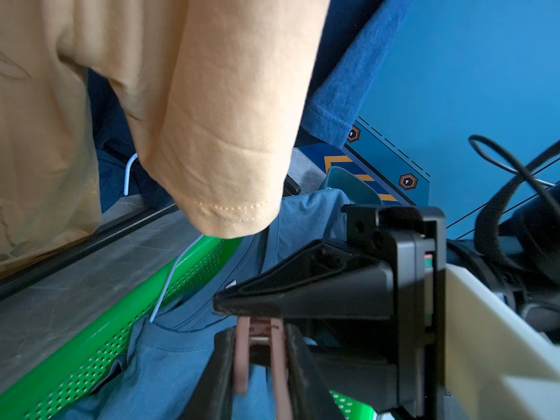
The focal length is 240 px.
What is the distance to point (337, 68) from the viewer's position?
0.204 m

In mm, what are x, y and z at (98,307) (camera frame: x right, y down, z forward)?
(-224, 113, 274)

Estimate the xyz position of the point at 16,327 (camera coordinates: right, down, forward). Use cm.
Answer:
(-28.2, 11.7, 23.0)

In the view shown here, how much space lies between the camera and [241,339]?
0.091 m

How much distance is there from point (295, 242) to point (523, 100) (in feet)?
1.832

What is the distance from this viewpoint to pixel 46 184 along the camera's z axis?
142mm

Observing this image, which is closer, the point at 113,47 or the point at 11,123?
the point at 113,47

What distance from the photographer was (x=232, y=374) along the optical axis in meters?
0.076

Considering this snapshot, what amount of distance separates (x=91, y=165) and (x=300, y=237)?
0.250 metres

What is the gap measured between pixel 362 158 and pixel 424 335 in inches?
26.33

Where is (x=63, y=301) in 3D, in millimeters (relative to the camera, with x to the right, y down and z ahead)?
(-258, 102, 261)

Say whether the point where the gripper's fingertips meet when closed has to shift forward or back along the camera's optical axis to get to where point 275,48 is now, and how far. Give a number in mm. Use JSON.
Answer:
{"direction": "back", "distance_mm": 25}

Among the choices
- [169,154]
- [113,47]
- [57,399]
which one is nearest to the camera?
[113,47]

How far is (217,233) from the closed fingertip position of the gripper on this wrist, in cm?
5.1

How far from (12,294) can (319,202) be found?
0.376 metres

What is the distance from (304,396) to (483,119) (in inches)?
27.43

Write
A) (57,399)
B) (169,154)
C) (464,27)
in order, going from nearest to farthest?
(169,154) < (57,399) < (464,27)

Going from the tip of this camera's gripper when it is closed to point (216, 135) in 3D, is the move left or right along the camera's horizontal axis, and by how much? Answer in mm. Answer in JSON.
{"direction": "left", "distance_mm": 18}

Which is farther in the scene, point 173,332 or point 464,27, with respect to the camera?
point 464,27

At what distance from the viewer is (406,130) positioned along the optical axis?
0.635m

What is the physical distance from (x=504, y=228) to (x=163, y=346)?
0.919 feet

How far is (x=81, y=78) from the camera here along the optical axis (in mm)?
97

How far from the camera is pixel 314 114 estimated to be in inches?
8.79

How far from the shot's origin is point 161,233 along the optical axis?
1.197ft

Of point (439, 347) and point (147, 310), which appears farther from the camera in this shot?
point (147, 310)

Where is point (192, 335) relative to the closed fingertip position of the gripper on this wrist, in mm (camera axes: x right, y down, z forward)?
(-86, 75, 149)

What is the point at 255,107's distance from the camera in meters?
0.082
